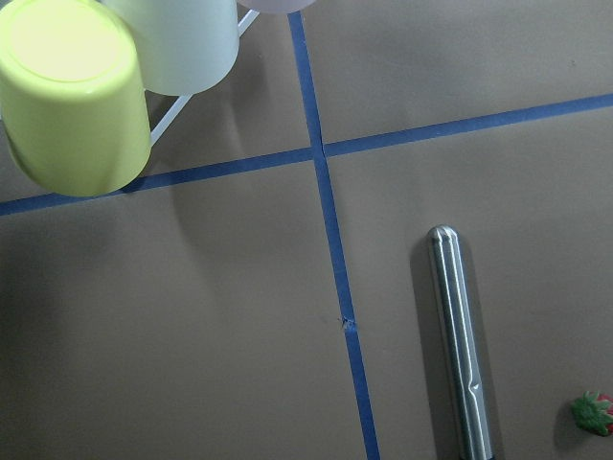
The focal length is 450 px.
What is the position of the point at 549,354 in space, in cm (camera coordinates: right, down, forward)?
(18.7, 9.4, 34.2)

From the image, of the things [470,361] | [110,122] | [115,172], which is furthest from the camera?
[470,361]

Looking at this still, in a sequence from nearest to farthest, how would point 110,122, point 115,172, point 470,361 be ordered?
point 110,122 < point 115,172 < point 470,361

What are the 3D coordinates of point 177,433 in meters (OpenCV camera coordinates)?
(-0.099, 0.153, 0.340)

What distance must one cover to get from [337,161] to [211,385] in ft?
0.643

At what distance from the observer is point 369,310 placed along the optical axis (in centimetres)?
34.0

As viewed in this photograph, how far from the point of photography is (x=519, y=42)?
0.339 meters

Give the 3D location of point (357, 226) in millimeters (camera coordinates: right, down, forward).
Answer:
(39, -5, 339)

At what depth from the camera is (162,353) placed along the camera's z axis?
33.9cm

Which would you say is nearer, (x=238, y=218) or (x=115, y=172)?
(x=115, y=172)

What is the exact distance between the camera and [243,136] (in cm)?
33.7

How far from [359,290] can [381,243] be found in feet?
0.130

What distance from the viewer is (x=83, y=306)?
0.337 meters

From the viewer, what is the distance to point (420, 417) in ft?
1.121

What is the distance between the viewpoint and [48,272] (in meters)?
0.337

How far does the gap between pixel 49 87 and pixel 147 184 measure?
159 mm

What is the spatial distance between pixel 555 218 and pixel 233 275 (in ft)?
0.820

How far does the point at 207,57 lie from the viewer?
0.770 ft

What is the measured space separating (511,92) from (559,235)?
11.5cm

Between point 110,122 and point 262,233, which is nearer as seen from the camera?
point 110,122

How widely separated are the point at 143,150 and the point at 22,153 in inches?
2.32

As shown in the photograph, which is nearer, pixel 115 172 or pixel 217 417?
pixel 115 172

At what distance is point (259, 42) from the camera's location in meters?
0.336
